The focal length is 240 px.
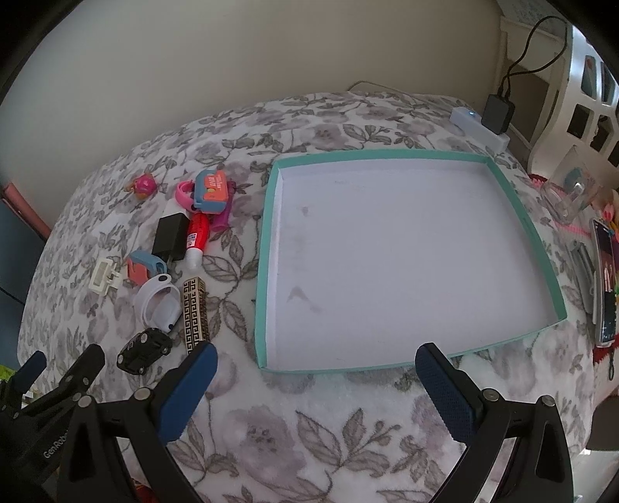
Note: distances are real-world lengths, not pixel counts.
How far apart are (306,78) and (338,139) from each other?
265 millimetres

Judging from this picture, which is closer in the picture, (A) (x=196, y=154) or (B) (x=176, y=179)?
(B) (x=176, y=179)

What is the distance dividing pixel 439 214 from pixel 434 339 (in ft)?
0.450

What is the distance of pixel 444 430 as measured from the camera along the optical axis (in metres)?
0.127

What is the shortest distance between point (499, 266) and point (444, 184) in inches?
4.84

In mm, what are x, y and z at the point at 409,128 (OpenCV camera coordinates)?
(163, -208, 336)

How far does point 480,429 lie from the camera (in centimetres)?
4.1

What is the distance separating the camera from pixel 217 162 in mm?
355

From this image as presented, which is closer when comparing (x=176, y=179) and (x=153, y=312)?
(x=153, y=312)

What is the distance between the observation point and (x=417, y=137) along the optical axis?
32.0 cm

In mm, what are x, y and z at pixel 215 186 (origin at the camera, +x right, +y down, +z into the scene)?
(-113, -80, 267)

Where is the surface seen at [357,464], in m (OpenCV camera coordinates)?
(0.036, 0.161, 0.125)

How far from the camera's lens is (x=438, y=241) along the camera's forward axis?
0.712 feet

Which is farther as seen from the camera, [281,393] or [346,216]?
[346,216]

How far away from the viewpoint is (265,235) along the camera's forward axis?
223 millimetres

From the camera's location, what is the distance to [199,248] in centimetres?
24.6

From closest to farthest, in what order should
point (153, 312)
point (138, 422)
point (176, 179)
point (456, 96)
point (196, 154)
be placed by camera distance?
point (138, 422) < point (153, 312) < point (176, 179) < point (196, 154) < point (456, 96)

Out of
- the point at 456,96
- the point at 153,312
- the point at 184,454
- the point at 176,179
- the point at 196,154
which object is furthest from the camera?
the point at 456,96

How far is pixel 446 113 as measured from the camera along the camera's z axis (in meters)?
0.366

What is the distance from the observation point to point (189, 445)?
14.4cm

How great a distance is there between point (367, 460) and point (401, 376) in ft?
0.248

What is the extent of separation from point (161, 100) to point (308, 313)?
668mm

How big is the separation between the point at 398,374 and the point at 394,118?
394 millimetres
